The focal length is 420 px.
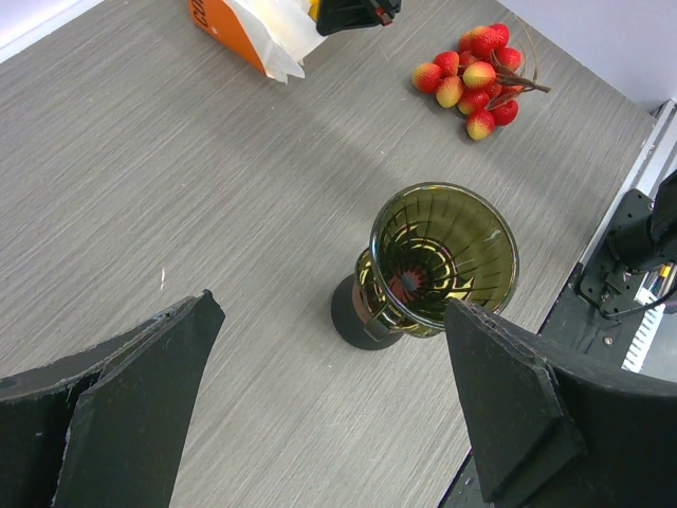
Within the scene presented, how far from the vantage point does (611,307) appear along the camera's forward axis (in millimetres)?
519

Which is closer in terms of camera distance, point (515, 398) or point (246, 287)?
point (515, 398)

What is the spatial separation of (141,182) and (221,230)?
4.24 inches

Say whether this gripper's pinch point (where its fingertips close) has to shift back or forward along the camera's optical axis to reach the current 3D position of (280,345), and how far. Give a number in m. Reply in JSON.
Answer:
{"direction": "forward", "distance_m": 0.293}

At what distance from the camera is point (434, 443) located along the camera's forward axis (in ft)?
1.44

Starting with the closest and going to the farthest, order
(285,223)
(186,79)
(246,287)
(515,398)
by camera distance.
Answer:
(515,398), (246,287), (285,223), (186,79)

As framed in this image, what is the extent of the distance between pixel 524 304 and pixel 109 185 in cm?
50.8

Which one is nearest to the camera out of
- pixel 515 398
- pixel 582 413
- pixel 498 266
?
pixel 582 413

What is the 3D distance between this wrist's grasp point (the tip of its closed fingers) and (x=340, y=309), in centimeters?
30.8

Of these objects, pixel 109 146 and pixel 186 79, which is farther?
pixel 186 79

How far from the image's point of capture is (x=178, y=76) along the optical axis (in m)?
0.52

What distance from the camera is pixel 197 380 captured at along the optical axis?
0.14 meters

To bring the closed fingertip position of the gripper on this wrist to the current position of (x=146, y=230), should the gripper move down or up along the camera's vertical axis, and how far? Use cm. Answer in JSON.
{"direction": "up", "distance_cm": 4.7}

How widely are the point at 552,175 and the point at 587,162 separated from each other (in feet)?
0.23

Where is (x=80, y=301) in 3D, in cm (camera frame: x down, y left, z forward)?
(4.6, 26.5, 42.1)

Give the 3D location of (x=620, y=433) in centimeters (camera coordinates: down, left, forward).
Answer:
(2.6, -4.1, 6.1)

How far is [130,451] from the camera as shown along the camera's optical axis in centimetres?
9.0

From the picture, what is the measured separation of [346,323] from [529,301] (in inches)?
9.35

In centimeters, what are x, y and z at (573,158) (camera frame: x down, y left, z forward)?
(-14.3, -34.1, 59.9)

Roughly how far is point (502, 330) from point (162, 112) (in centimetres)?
51.2

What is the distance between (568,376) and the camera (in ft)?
0.25

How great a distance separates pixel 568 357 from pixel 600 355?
50.1 cm

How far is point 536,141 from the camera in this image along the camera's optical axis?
59.7cm

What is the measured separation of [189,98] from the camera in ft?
1.70

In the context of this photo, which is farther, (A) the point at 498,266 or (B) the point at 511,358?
(A) the point at 498,266

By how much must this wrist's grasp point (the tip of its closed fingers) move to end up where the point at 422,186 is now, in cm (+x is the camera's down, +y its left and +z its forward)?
(-6.7, -6.2, 14.2)

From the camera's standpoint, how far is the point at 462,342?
131 mm
